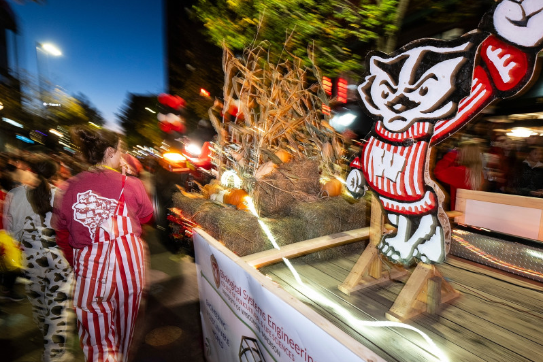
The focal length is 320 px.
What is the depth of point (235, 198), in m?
4.83
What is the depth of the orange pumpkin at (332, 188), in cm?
528.1
